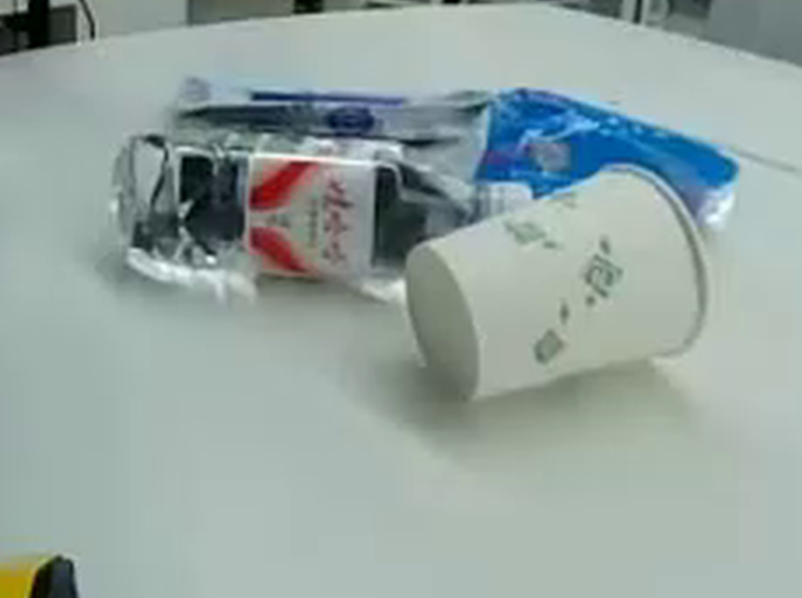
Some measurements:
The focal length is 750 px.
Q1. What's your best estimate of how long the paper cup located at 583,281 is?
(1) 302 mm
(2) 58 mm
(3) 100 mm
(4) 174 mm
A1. (3) 100 mm

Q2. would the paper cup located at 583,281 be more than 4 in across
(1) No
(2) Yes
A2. (1) No

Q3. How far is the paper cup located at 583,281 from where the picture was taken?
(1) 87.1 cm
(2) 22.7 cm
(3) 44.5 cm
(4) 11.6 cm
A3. (2) 22.7 cm

